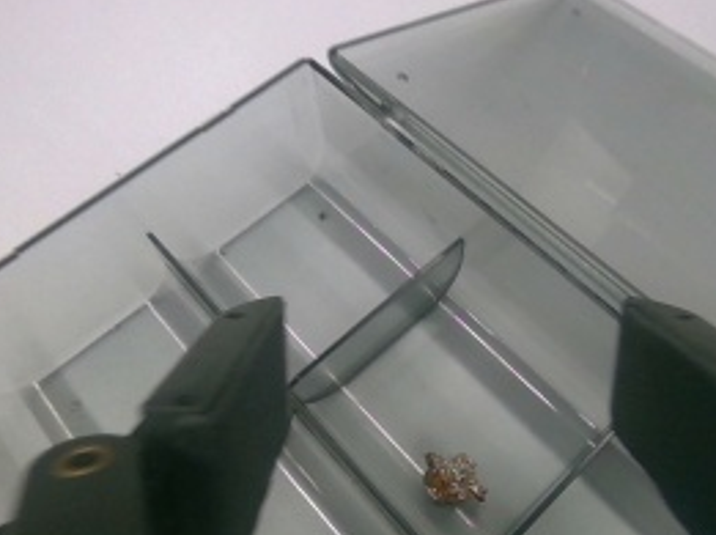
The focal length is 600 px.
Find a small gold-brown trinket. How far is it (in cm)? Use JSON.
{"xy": [456, 476], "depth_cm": 15.0}
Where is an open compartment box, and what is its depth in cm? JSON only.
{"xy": [83, 314], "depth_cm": 16.5}
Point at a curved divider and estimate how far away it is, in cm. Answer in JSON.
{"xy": [385, 333], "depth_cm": 16.1}
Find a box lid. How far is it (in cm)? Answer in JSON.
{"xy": [687, 149], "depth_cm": 19.8}
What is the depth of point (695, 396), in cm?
7.7
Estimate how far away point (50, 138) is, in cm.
21.3
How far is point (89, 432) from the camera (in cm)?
16.3
